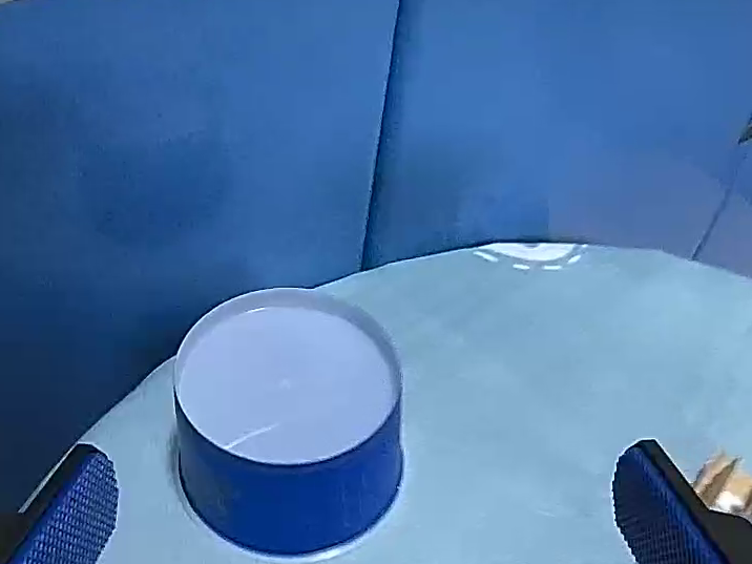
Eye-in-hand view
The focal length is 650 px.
### What's the actual width across the blue paper cup? [centimeters] Just the number.
6.5

### How far is the blue paper cup from me, looking through this camera? [centimeters] Just the number.
19.1

